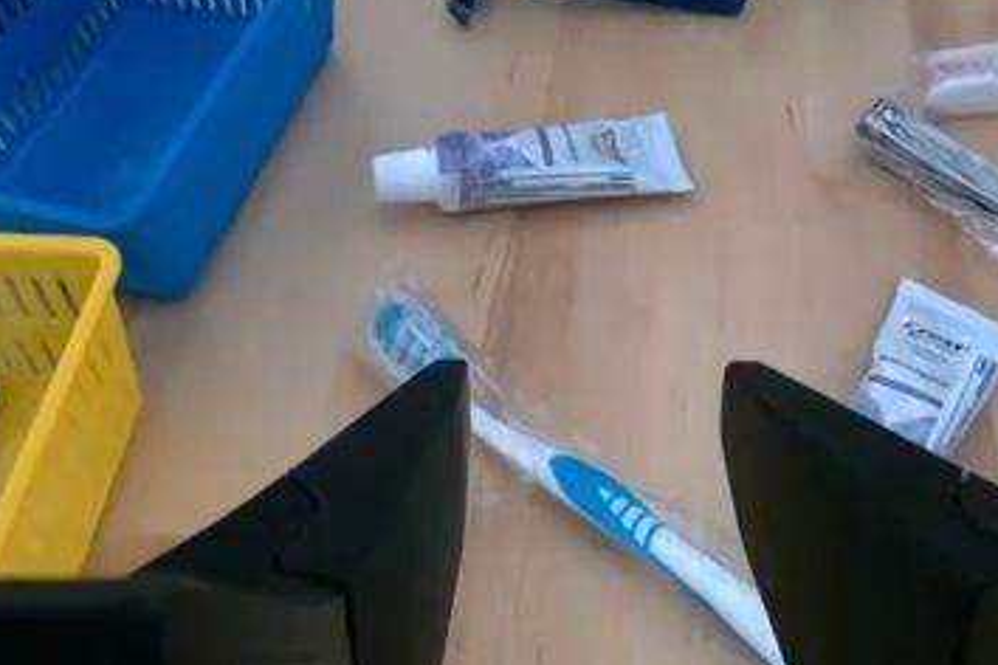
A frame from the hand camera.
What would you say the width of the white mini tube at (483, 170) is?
2.5 cm.
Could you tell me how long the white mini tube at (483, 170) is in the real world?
9.9 cm.
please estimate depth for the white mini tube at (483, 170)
28.7 cm.
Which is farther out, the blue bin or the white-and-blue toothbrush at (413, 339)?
The blue bin.
